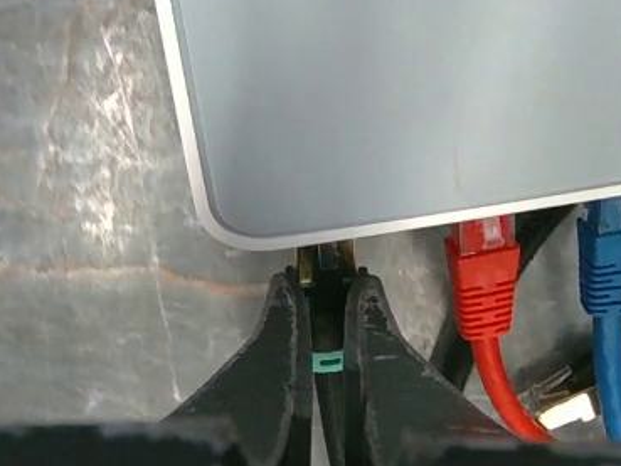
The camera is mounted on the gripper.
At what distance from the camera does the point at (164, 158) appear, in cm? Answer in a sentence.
Relative to the camera, the point at (164, 158) sits at a depth of 17 centimetres.

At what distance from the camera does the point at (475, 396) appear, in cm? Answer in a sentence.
Relative to the camera, the point at (475, 396) sits at a depth of 19 centimetres.

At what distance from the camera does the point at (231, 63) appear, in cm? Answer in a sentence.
Relative to the camera, the point at (231, 63) sits at a depth of 11 centimetres.

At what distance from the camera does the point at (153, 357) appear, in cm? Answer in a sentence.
Relative to the camera, the point at (153, 357) sits at a depth of 18 centimetres.

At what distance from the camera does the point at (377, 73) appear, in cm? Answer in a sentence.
Relative to the camera, the point at (377, 73) sits at a depth of 11 centimetres.

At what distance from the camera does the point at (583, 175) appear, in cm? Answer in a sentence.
Relative to the camera, the point at (583, 175) sits at a depth of 13 centimetres.

